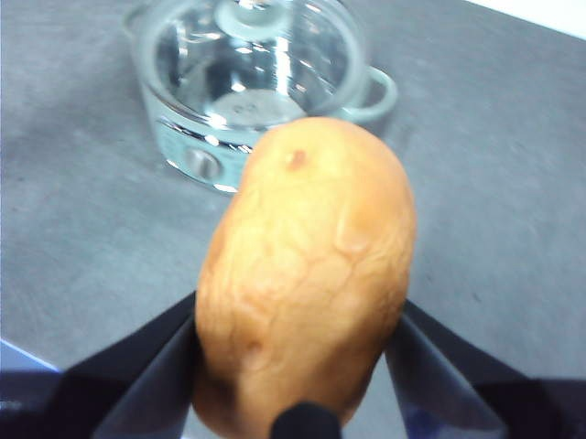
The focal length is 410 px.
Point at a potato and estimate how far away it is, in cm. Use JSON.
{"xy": [307, 275], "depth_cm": 8.3}
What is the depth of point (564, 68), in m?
0.652
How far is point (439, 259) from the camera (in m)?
0.475
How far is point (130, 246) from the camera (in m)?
0.455
